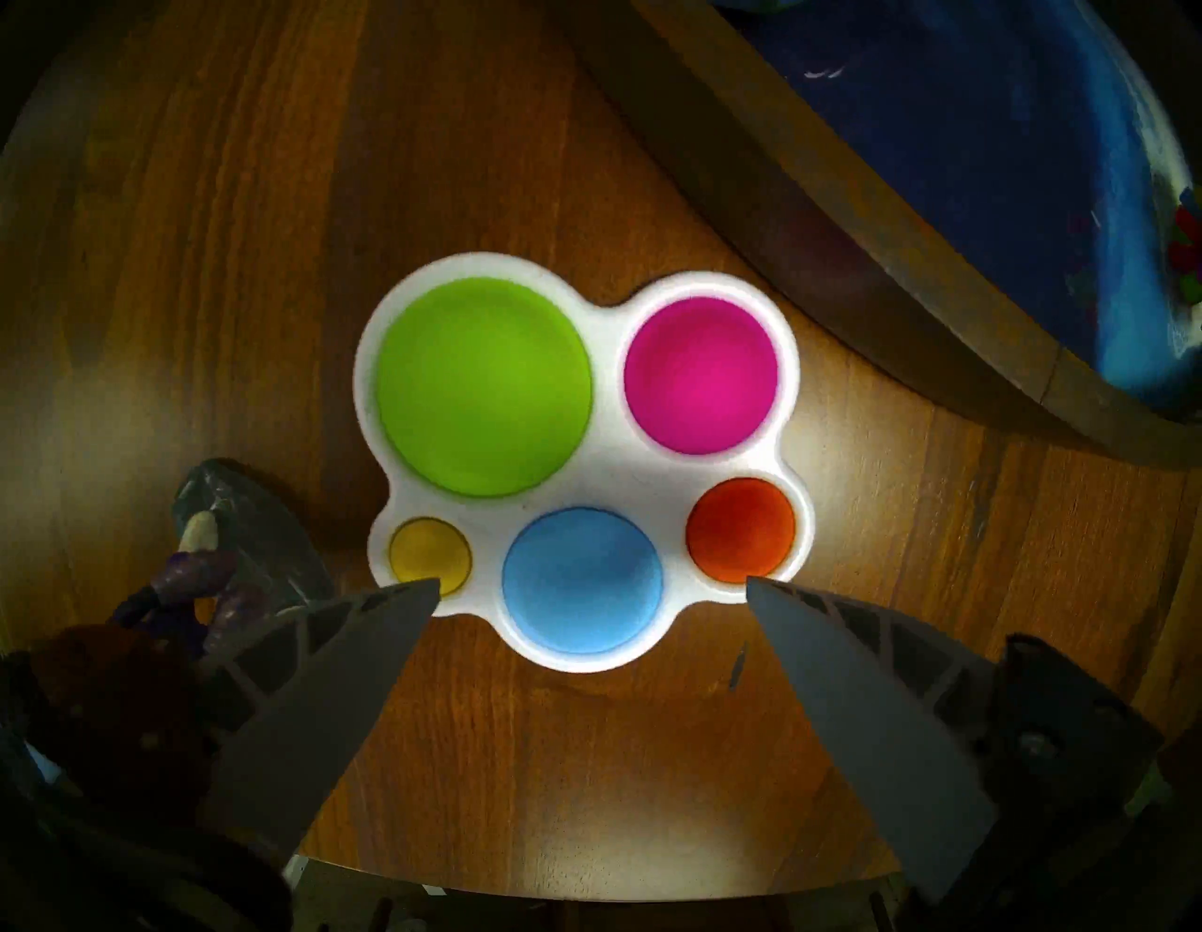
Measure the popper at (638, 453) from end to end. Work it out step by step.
Physical size ≈ 11.5 cm
Edge pixels: (385, 475), (781, 442)
Size in pixels = √((781 − 385)² + (475 − 442)²) = 397 px
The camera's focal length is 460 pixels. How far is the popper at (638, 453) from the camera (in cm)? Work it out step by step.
Distance from the camera = focal length × physical size / size in pixels = 460 × 11.5 / 397 = 13.3 cm
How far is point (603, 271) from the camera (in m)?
0.12
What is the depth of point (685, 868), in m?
0.17
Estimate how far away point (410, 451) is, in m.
0.13
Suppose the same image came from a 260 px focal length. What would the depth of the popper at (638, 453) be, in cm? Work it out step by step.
Distance from the camera = focal length × physical size / size in pixels = 260 × 11.5 / 397 = 7.5 cm
